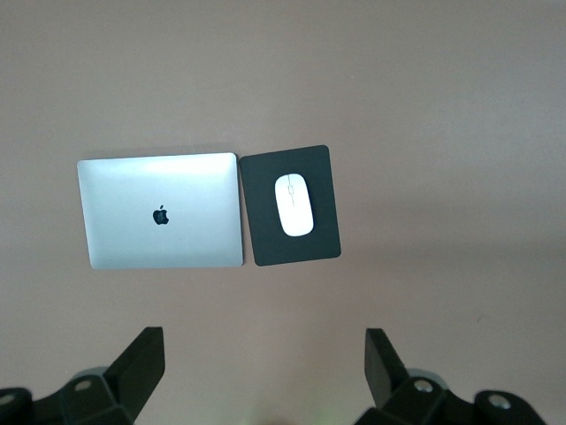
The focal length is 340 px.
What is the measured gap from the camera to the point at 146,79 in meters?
0.616

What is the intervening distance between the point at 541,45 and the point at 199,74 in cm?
58.6

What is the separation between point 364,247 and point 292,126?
25.9 cm

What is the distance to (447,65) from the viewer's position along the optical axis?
0.584 meters

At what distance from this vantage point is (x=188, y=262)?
0.657m

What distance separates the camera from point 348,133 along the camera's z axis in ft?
2.001

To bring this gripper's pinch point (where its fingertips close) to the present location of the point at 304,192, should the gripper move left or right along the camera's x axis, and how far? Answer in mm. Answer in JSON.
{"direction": "right", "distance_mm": 44}

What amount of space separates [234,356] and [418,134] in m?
0.550

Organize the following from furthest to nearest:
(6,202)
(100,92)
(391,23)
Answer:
1. (6,202)
2. (100,92)
3. (391,23)

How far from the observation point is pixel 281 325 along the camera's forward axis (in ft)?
2.204

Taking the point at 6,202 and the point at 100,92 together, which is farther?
the point at 6,202

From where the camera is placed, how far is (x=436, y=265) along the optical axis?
636 millimetres

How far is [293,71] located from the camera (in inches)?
23.60

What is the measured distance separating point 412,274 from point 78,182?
0.658 meters

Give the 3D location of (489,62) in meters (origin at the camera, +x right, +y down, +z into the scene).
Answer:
(0.347, -0.262, 0.579)

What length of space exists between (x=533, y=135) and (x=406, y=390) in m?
0.658

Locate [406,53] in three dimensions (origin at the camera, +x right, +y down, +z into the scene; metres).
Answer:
(0.207, -0.279, 0.585)

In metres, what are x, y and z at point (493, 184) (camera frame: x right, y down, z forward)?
(0.372, -0.057, 0.609)

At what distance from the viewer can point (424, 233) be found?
2.062 feet

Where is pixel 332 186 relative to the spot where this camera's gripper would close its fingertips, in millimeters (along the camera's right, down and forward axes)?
(94, -117, 460)

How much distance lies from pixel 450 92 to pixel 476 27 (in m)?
0.110

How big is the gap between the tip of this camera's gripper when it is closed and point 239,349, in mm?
565

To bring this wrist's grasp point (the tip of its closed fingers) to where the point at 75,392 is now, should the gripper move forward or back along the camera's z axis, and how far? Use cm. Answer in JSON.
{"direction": "back", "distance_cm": 6.4}

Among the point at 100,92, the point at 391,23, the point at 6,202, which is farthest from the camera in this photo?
the point at 6,202

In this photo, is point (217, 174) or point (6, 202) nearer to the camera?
point (217, 174)

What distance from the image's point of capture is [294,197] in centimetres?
61.3
